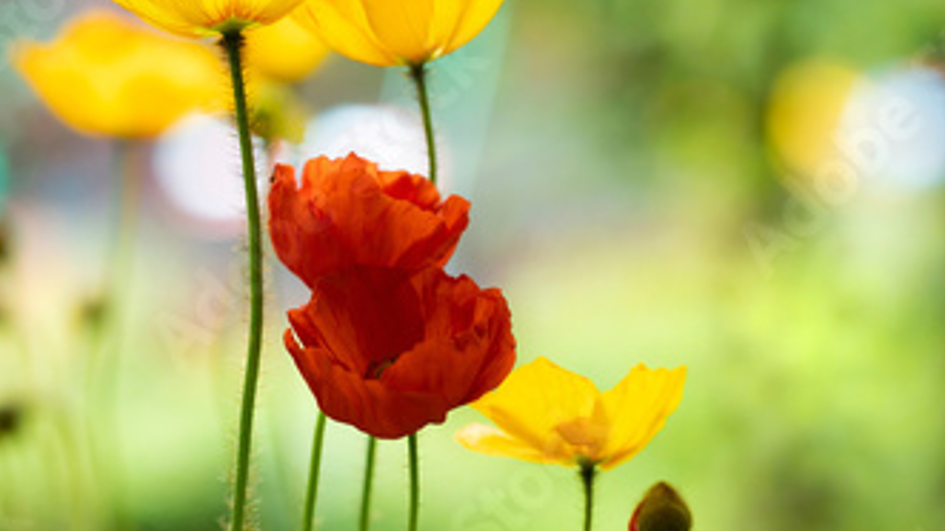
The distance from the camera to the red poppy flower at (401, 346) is 574 mm.
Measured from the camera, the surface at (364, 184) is 573 mm away.
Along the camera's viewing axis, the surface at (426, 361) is 561 mm out.
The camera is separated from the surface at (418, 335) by 572 mm.
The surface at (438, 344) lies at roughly 561 mm from the camera.
